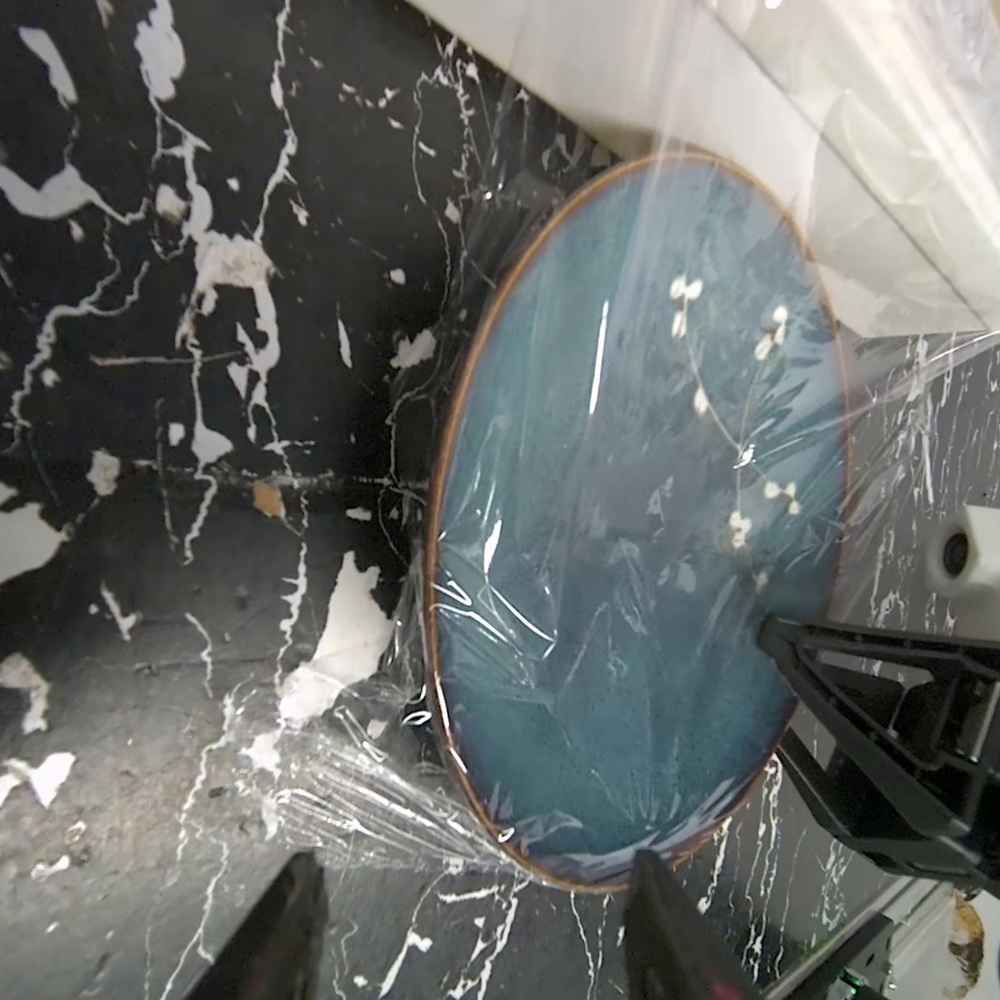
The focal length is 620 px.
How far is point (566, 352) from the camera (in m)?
0.168
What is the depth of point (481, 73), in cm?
16.2
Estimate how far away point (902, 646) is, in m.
0.220
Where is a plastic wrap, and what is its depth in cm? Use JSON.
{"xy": [665, 444], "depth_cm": 19.8}
